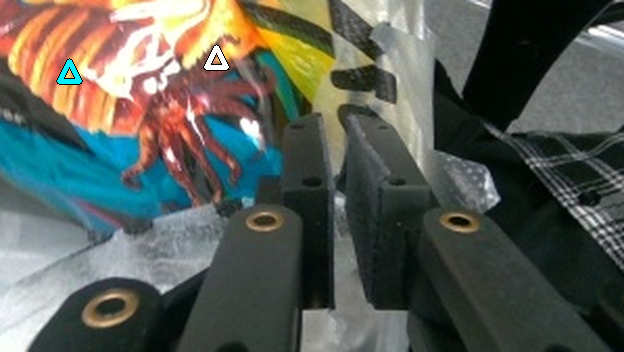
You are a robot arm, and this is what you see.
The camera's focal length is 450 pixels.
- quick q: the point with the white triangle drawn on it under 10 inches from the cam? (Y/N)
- Y
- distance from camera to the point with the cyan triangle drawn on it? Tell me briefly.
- 5.8 inches.
